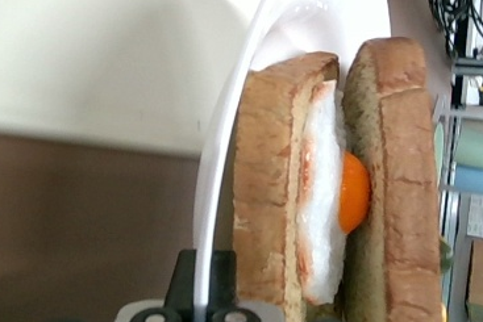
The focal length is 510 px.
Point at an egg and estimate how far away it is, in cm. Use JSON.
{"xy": [334, 179], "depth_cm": 18.1}
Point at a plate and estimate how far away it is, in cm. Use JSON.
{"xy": [323, 3], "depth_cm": 24.0}
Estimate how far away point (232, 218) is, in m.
0.156
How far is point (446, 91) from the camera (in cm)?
125.9
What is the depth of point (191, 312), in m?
0.126
